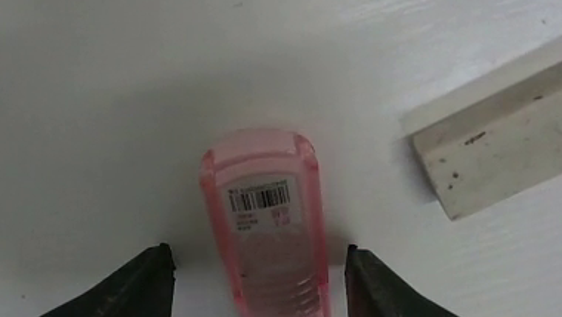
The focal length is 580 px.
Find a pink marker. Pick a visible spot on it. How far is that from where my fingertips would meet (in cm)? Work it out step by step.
Where the fingertips would meet: at (257, 261), depth ≈ 14.9 cm
Pink marker: at (259, 184), depth ≈ 12.7 cm
Forward = object depth − fingertip depth = 12.7 − 14.9 = -2.2 cm
Right of the fingertips ≈ 0.1 cm
Down from the fingertips ≈ -2.0 cm
Total distance = √(forward² + right² + down²) = √((-2.2)² + 0.1² + (-2.0)²) = 3.0 cm
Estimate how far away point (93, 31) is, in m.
0.121
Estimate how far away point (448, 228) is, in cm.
14.9
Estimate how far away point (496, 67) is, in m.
0.129
